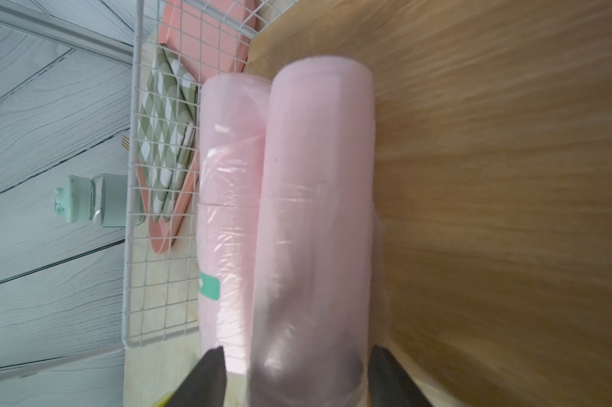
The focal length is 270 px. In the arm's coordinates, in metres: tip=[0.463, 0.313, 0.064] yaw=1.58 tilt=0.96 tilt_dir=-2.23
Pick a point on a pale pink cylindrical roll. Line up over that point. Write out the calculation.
Pale pink cylindrical roll: pixel (233, 94)
Where the gripper would land: (300, 355)
Offset right in the image ≈ -0.031 m
Offset up in the image ≈ 0.096 m
Image right, in the arm's axes = (cos(yaw), sin(yaw)) = (cos(1.58), sin(1.58)) = (-0.009, 1.000)
Image up, in the arm's axes = (-sin(yaw), cos(yaw)) = (-1.000, -0.009)
Move = offset right * image right + offset up * image up = -0.031 * (-0.009, 1.000) + 0.096 * (-1.000, -0.009) = (-0.096, -0.032) m
New position = tip + move = (0.463, 0.313) + (-0.096, -0.032) = (0.367, 0.281) m
Distance to move = sqrt((-0.096)^2 + (-0.032)^2) = 0.101 m
Lined up before the move (within 0.02 m)? 0.101 >= 0.02, so no
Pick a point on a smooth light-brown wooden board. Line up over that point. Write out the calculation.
Smooth light-brown wooden board: pixel (522, 52)
Where the gripper would land: (300, 355)
Offset right in the image ≈ 0.060 m
Offset up in the image ≈ 0.091 m
Image right, in the arm's axes = (cos(yaw), sin(yaw)) = (cos(1.58), sin(1.58)) = (-0.009, 1.000)
Image up, in the arm's axes = (-sin(yaw), cos(yaw)) = (-1.000, -0.009)
Move = offset right * image right + offset up * image up = 0.060 * (-0.009, 1.000) + 0.091 * (-1.000, -0.009) = (-0.092, 0.059) m
New position = tip + move = (0.463, 0.313) + (-0.092, 0.059) = (0.371, 0.372) m
Distance to move = sqrt((-0.092)^2 + 0.059^2) = 0.109 m
Lined up before the move (within 0.02 m)? 0.109 >= 0.02, so no
